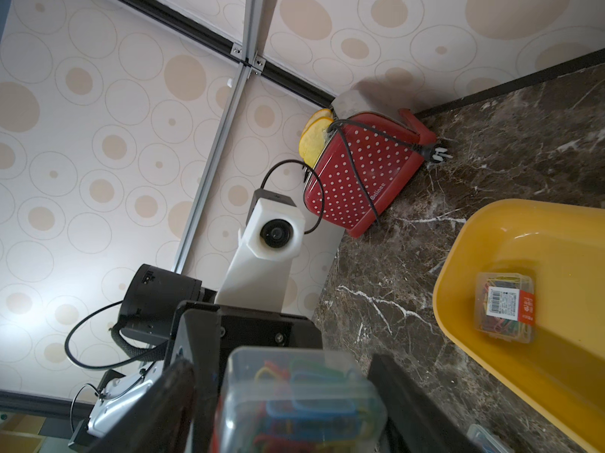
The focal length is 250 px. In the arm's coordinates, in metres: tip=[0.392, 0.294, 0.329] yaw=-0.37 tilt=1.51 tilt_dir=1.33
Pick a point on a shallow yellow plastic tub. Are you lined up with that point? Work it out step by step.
Shallow yellow plastic tub: at (576, 373)
Where the gripper would land if lowered straight down: right of the picture
Gap right in the picture ~ -0.009 m
Gap up in the picture ~ 0.074 m
Picture right, in the arm's axes = (cos(yaw), sin(yaw)) = (cos(-0.37), sin(-0.37)) = (0.932, -0.362)
Picture up, in the arm's axes = (-sin(yaw), cos(yaw)) = (0.362, 0.932)
Move = gap right * picture right + gap up * picture up = -0.009 * (0.932, -0.362) + 0.074 * (0.362, 0.932) = (0.018, 0.072) m
Target = tip + move = (0.392, 0.294) + (0.018, 0.072) = (0.410, 0.366) m
Distance to move = sqrt(0.018**2 + 0.072**2) = 0.074 m
Lined up (within 0.02 m)? 0.074 >= 0.02, so no
